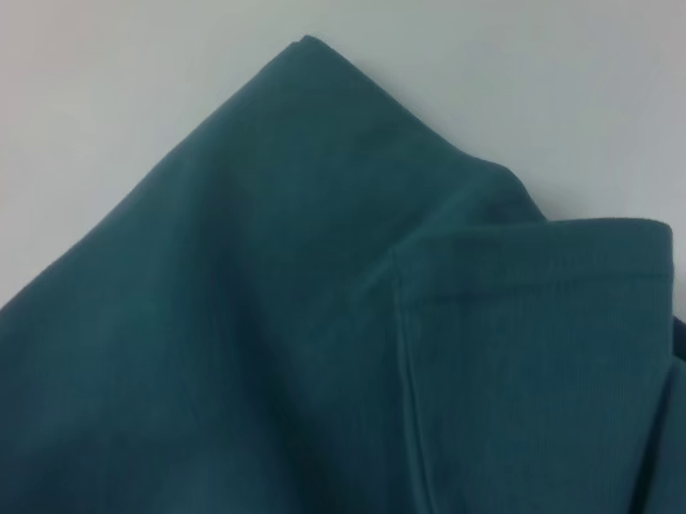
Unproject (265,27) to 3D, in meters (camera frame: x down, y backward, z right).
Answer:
(-0.105, -0.363, -0.035)

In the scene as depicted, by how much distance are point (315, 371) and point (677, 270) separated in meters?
0.131

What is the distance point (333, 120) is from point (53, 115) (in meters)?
0.134

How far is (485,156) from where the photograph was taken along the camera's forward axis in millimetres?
306

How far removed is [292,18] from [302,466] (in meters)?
0.216

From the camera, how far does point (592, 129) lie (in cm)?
30.6

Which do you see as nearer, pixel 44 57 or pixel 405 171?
pixel 405 171

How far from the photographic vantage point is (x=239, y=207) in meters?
0.289

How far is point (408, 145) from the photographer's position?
0.991 ft

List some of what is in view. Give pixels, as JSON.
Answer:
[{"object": "stitched hem", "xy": [532, 287]}, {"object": "shirt", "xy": [224, 372]}]

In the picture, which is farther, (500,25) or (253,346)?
(500,25)

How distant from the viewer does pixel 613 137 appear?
303mm

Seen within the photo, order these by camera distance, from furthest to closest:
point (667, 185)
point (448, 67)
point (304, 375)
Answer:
point (448, 67) > point (667, 185) > point (304, 375)

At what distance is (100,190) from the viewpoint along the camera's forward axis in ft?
1.075

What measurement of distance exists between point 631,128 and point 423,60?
0.092 m

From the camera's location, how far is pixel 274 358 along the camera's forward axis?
0.257 metres

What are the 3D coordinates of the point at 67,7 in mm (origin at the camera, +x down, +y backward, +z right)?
(-122, -389, -134)

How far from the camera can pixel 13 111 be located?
1.177ft
